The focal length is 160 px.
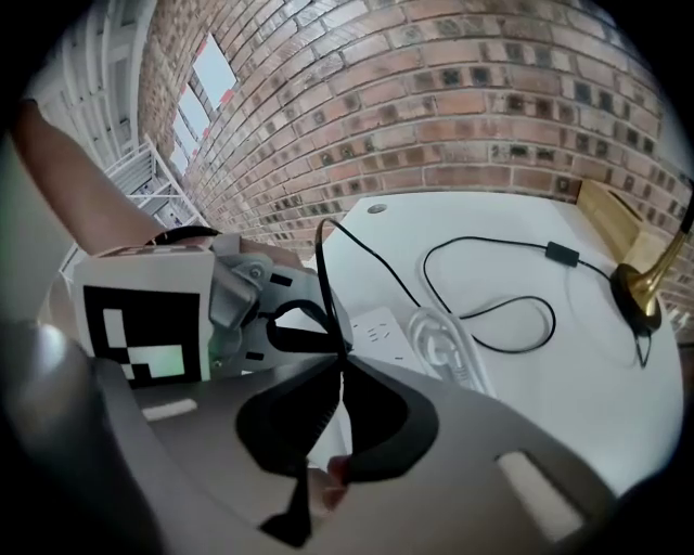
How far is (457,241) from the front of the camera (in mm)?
261

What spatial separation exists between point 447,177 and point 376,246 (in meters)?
0.297

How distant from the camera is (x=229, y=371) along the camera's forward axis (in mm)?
94

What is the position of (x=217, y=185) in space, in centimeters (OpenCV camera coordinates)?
(-83.4, -58.6, 82.4)

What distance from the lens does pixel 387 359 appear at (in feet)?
0.513

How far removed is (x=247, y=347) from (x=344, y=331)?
86mm

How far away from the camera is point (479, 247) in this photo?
0.232m

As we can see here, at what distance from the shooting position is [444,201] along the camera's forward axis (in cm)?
36.0

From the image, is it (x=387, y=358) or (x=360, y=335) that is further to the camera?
(x=360, y=335)

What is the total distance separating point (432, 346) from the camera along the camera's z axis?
14.6cm

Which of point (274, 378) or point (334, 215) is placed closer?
point (274, 378)

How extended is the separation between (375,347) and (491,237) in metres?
0.284

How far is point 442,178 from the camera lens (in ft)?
1.209

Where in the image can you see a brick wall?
(455,99)

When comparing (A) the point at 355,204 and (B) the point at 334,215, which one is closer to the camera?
(A) the point at 355,204

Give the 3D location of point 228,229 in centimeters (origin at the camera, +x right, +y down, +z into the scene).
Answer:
(-103.2, -41.0, 123.2)

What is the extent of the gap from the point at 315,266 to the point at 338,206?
359 millimetres

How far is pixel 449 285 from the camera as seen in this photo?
21.3 cm
